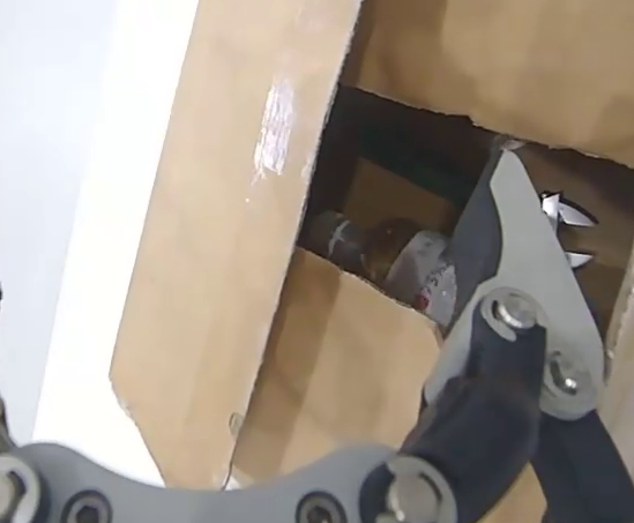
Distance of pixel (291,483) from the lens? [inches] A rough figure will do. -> 3
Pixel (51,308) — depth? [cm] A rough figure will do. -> 158
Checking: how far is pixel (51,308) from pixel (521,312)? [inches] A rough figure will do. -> 66
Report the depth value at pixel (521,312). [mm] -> 97
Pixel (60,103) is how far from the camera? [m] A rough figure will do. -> 1.46
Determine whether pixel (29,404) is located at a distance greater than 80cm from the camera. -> yes
